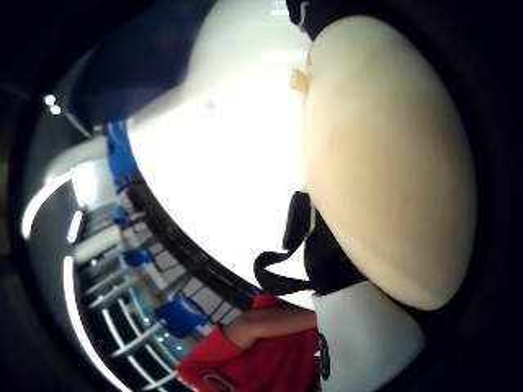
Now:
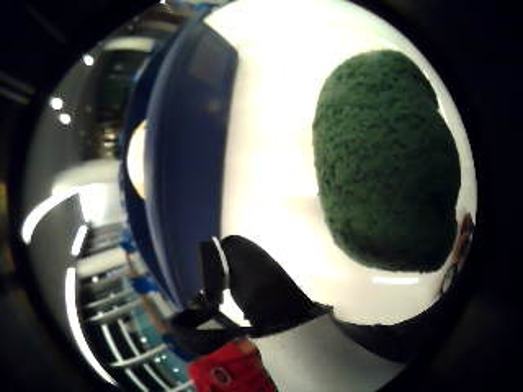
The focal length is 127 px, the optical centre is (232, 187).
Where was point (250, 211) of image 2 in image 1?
out of view
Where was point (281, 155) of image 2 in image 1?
out of view
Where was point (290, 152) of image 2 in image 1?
out of view
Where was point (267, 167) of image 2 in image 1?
out of view
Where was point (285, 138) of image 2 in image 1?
out of view
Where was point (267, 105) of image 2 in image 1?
out of view
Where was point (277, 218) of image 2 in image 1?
out of view
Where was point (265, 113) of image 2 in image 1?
out of view
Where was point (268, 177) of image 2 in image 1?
out of view
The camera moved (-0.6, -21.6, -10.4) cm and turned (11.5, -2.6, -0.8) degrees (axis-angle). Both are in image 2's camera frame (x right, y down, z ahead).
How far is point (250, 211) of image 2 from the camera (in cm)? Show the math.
Same point in image 1: out of view, so can't triangulate
Estimated depth ≈ 17.2 cm
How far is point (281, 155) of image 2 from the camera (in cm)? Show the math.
Same point in image 1: out of view, so can't triangulate
Estimated depth ≈ 13.9 cm
